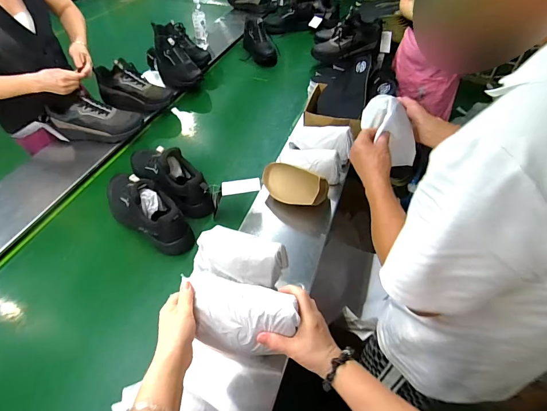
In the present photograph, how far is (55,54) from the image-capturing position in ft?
3.509

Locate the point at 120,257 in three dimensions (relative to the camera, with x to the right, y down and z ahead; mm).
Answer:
(-423, 144, 882)

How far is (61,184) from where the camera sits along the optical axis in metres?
1.011

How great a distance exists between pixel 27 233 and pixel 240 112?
2.905 feet

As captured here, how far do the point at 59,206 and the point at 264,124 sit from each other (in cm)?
77.1

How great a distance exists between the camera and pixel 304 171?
0.872 meters

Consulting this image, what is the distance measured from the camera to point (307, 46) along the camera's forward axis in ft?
5.170

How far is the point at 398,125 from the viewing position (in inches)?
26.31

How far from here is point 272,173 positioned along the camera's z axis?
3.064ft

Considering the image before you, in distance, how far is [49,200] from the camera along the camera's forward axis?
964 mm

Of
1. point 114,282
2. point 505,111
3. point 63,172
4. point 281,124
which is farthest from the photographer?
point 281,124

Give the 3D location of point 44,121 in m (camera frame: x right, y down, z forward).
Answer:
(-0.787, -0.287, 1.096)

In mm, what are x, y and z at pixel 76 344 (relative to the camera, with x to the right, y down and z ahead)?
(-456, 322, 738)

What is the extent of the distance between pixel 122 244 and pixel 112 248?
0.094 feet

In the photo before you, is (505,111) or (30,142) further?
(30,142)

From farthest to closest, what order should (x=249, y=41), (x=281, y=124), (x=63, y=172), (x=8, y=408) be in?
(x=249, y=41)
(x=281, y=124)
(x=63, y=172)
(x=8, y=408)

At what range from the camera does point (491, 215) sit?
10.08 inches

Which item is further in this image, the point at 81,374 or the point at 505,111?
the point at 81,374

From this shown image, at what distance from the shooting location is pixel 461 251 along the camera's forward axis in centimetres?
29.3

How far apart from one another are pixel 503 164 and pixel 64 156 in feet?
4.108

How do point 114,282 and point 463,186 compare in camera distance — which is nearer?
point 463,186

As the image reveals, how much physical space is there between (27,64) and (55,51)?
0.117 m

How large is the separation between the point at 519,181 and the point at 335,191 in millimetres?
732
